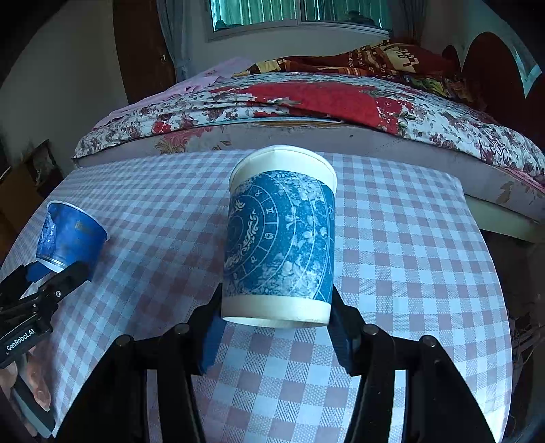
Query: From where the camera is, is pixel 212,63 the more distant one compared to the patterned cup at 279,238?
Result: Yes.
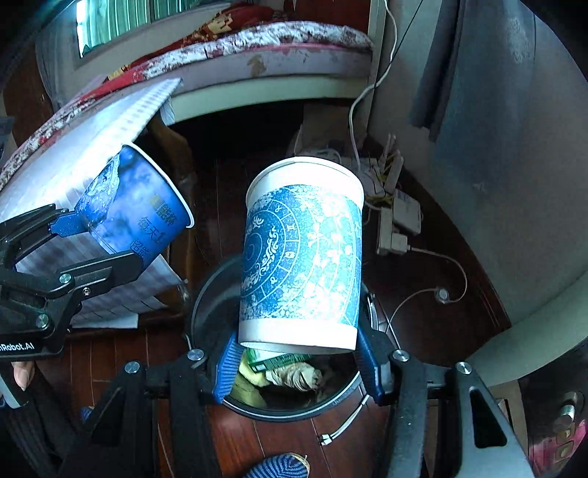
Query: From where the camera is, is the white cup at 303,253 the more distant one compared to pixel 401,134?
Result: No.
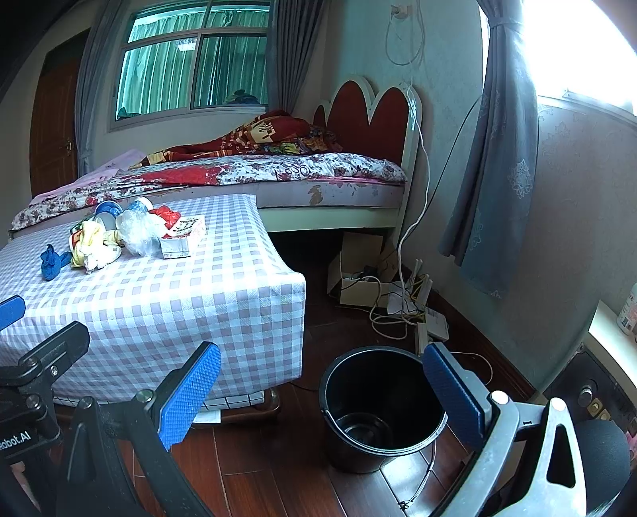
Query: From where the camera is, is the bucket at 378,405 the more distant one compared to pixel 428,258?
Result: No.
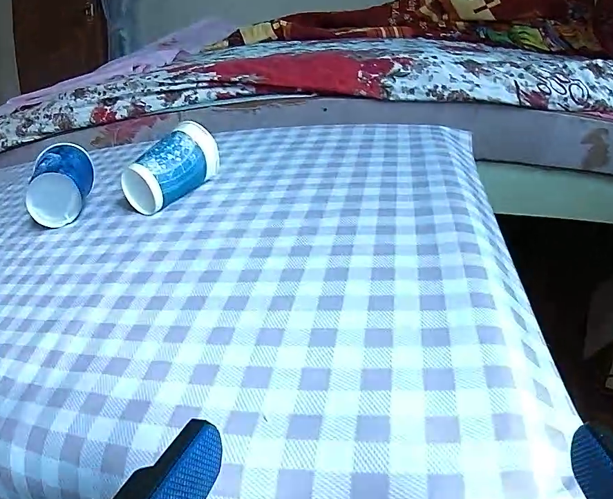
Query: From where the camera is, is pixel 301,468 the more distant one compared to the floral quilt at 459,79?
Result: No.
